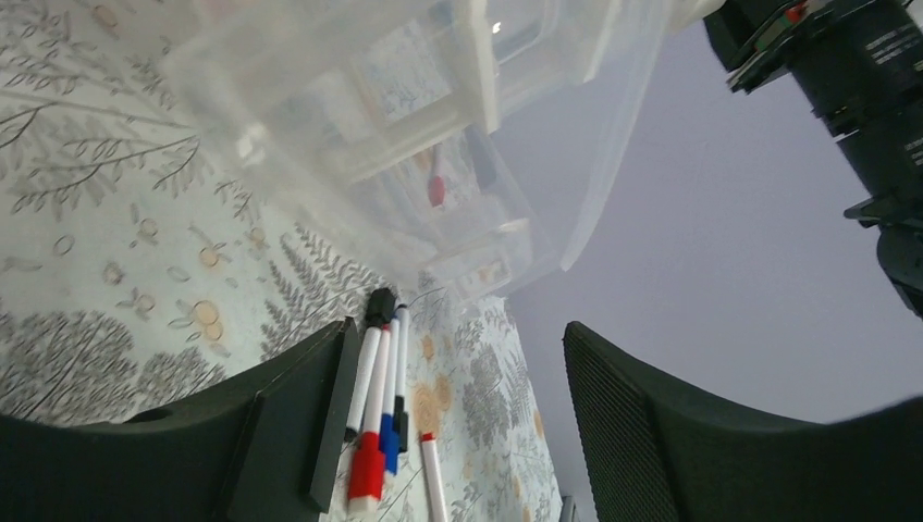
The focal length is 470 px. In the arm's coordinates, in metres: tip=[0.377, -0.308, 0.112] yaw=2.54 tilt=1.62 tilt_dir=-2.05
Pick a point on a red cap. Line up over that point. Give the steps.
Red cap: pixel (367, 479)
Going straight down, the gripper lands at: (213, 391)
Error right in the image: about 0.096 m
Error up in the image: about 0.004 m
Image right, in the arm's axes = (cos(yaw), sin(yaw)) = (cos(2.54), sin(2.54)) = (-0.824, 0.566)
Image up, in the arm's axes = (-sin(yaw), cos(yaw)) = (-0.566, -0.824)
Move = error right * image right + error up * image up = 0.096 * (-0.824, 0.566) + 0.004 * (-0.566, -0.824) = (-0.081, 0.051) m
New position = tip + move = (0.377, -0.308) + (-0.081, 0.051) = (0.296, -0.257) m
Distance to move = sqrt((-0.081)^2 + 0.051^2) = 0.096 m
Lined up to begin with (within 0.02 m)? 0.096 >= 0.02, so no
